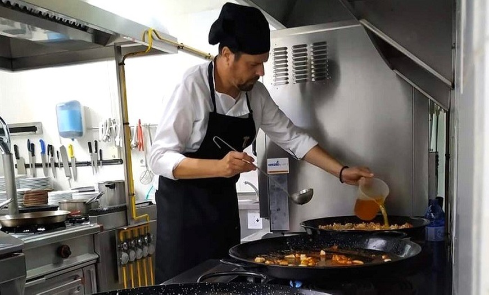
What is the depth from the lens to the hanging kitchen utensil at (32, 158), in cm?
344.5
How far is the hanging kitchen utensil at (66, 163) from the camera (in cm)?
346.5
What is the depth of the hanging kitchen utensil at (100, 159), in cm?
343.2
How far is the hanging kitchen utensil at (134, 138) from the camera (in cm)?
342.6
